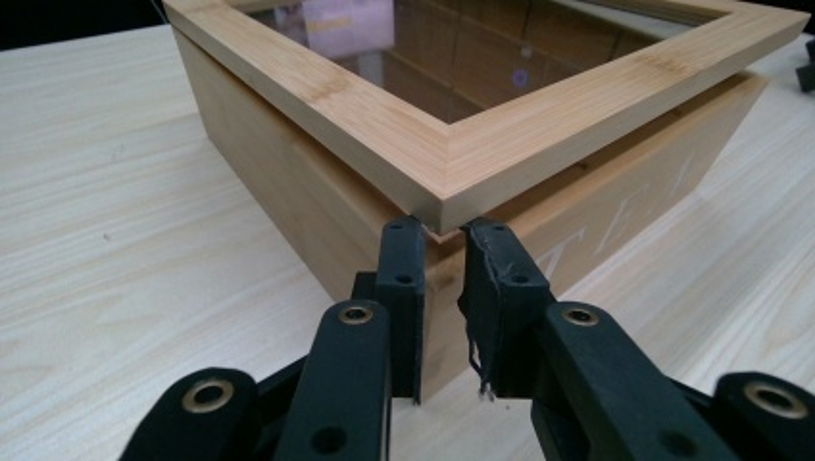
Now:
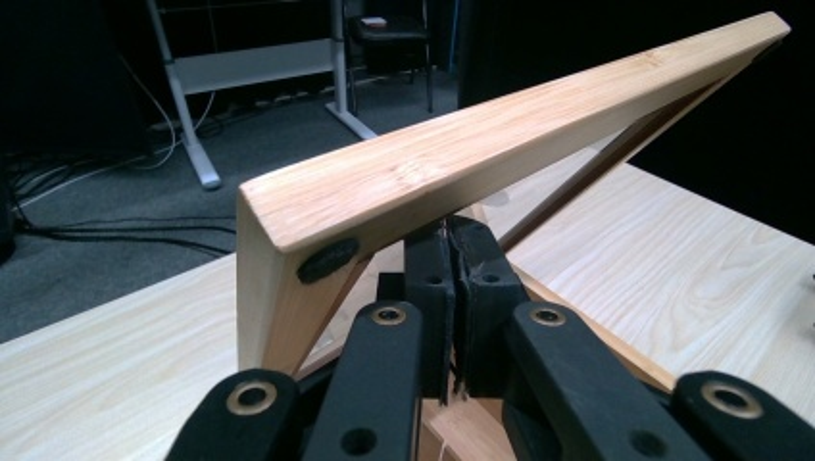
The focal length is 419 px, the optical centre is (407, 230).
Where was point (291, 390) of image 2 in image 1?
on the gripper
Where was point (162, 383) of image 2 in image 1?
[110, 86]
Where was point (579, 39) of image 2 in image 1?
out of view
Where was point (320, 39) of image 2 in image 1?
out of view
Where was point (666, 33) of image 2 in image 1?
out of view
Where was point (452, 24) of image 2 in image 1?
out of view
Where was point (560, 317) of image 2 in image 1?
on the gripper
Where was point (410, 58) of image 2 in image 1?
out of view
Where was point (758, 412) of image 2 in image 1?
on the gripper
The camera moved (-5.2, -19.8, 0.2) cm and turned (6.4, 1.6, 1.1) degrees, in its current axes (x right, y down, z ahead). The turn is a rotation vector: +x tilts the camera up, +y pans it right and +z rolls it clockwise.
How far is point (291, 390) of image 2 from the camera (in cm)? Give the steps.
Match in image 1: it moves with the camera, so can't triangulate
Depth by eye ≈ 5.8 cm
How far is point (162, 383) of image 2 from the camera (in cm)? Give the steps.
Match in image 1: (110, 86)
Lens distortion: small
Corrected for the turn = (110, 86) rotated by (-6.4, -1.6, -1.1) degrees = (99, 140)
Shift in y = 140 - 383 = -243 px
Pixels from centre = 140 - 230 = -90 px
Depth = (focal length × move down - pixels from centre × move ahead) / shift = (419 × (-19.8) - (-90) × 0.2) / (-243) = (-8296.2 - (-18)) / (-243) = -8278.2 / (-243) = 34.1 cm
